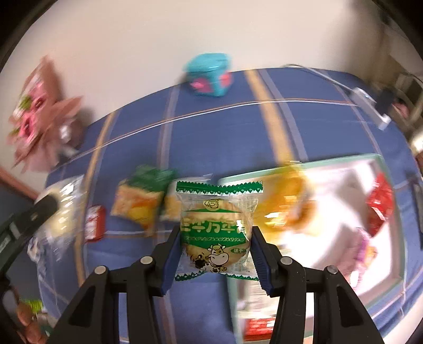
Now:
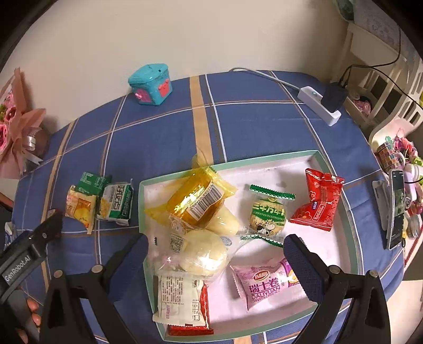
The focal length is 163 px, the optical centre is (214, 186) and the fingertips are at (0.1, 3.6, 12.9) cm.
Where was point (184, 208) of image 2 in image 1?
[286, 209]
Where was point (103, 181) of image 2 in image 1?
[167, 176]
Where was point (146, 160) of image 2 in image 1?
[218, 155]
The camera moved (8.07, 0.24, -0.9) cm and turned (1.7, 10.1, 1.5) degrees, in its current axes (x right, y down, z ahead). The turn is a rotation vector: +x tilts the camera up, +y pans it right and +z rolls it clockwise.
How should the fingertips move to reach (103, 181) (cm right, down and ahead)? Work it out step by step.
In image 1: (167, 176)
Lens distortion: too large to triangulate
Estimated depth ≈ 23.4 cm
Right of the camera ≈ -19.0 cm
Down from the camera ≈ -0.8 cm
From the fingertips = (right, down, depth) - fingertips = (-19.0, -0.8, 23.4) - (0.1, 3.6, 12.9) = (-19.1, -4.4, 10.5) cm
Between the fingers? no
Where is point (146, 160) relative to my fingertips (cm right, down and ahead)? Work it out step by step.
In image 1: (218, 155)
Lens distortion: too large to triangulate
Estimated depth ≈ 26.7 cm
Right of the camera ≈ -12.0 cm
Down from the camera ≈ -4.5 cm
From the fingertips = (right, down, depth) - fingertips = (-12.0, -4.5, 26.7) - (0.1, 3.6, 12.9) = (-12.1, -8.1, 13.8) cm
Between the fingers? no
